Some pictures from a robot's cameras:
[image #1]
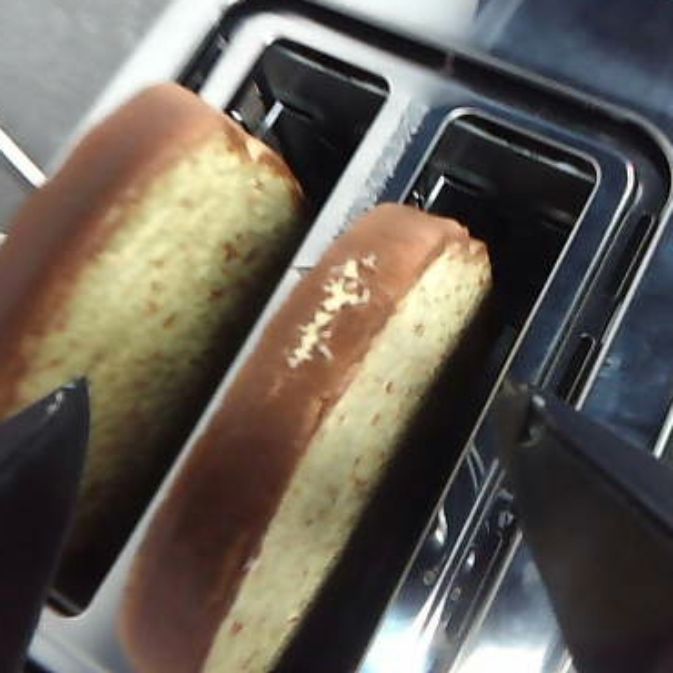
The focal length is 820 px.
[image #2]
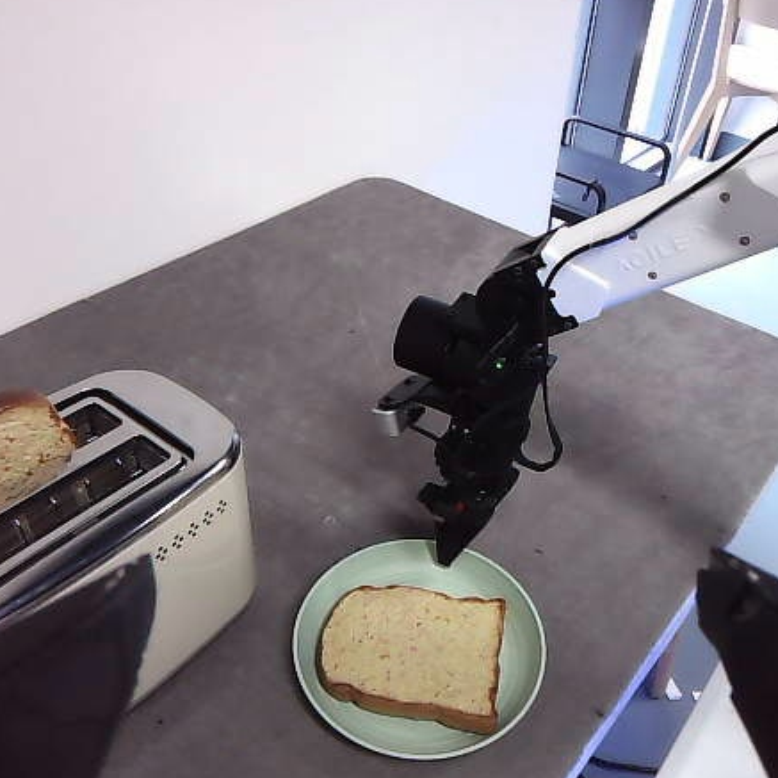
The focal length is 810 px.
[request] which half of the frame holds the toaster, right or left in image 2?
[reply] left
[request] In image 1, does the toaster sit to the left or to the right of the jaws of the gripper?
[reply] right
